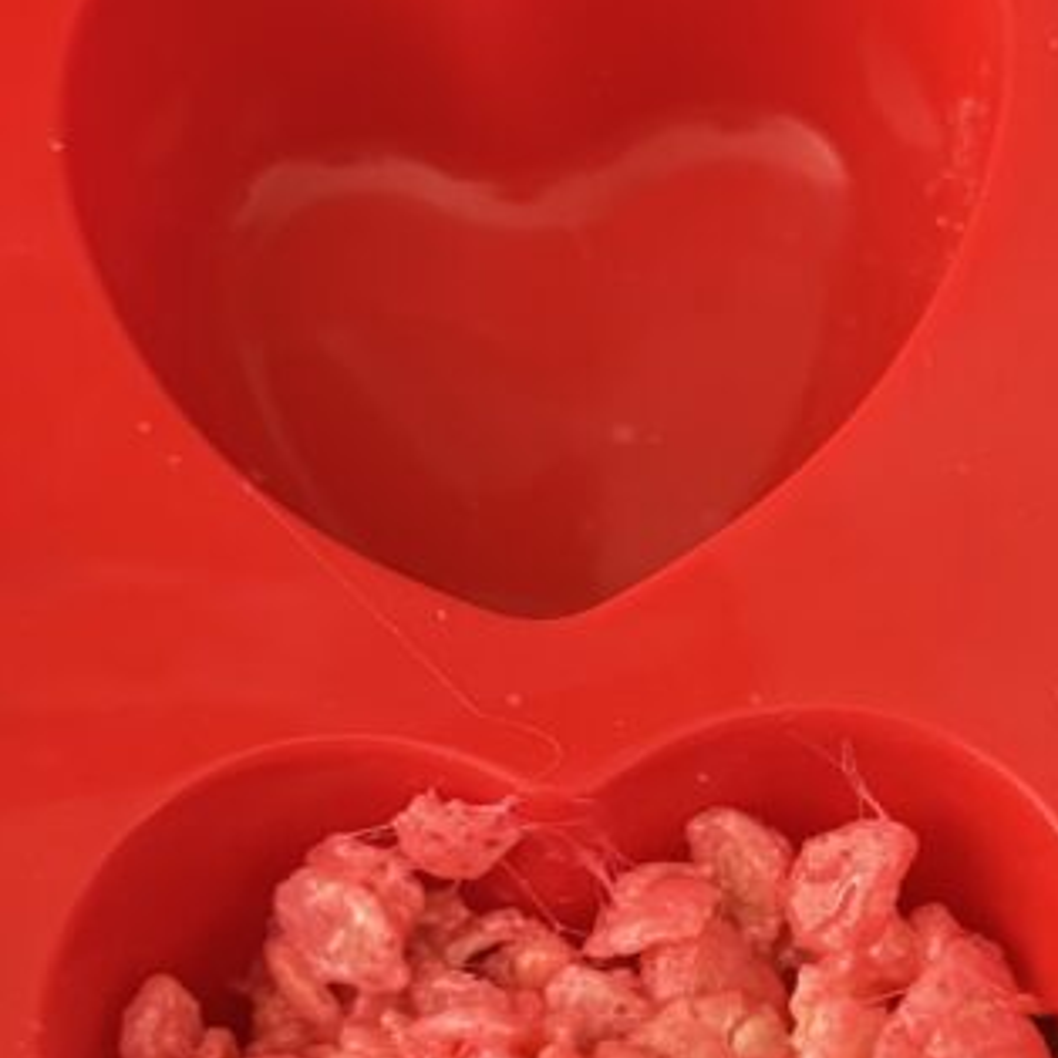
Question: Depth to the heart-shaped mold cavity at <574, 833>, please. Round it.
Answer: 22 cm.

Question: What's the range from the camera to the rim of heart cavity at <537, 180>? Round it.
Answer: 26 cm.

